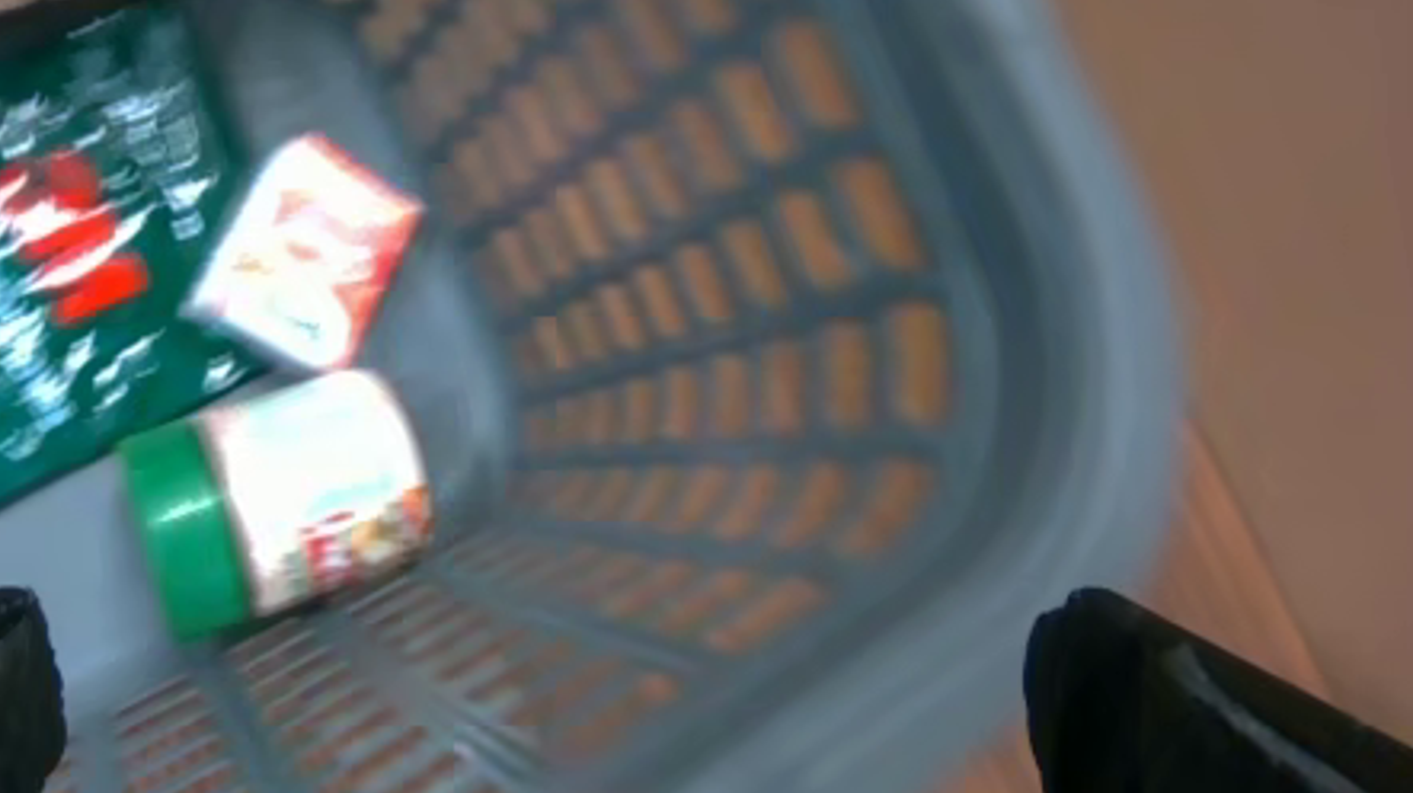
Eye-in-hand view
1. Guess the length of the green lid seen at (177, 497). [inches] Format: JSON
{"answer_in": 2.5}
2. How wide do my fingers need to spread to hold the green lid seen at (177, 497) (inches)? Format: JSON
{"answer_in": 0.9}
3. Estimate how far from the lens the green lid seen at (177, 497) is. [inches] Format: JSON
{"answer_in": 11.9}
